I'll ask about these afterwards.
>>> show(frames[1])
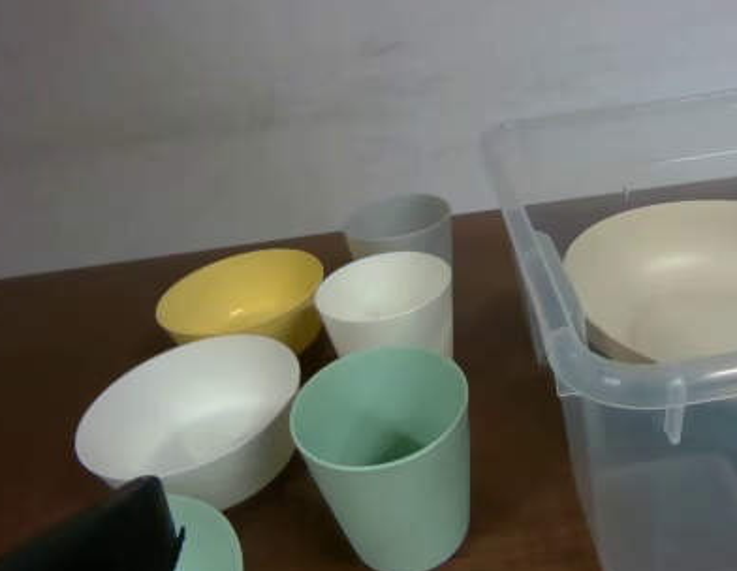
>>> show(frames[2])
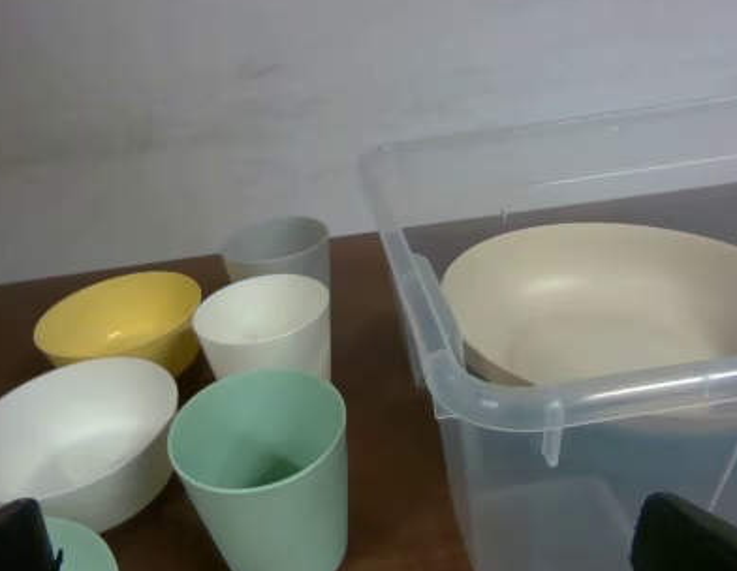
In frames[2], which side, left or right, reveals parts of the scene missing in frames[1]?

right

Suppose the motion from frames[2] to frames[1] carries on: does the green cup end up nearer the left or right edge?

right

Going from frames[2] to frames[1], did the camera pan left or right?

left

